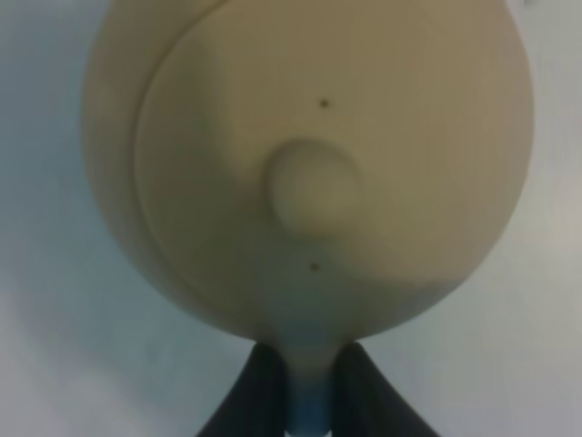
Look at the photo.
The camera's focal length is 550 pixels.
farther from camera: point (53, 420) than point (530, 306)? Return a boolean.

true

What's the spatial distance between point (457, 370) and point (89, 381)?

approximately 15.8 centimeters

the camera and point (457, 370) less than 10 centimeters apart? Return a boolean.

false

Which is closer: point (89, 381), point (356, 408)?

point (356, 408)

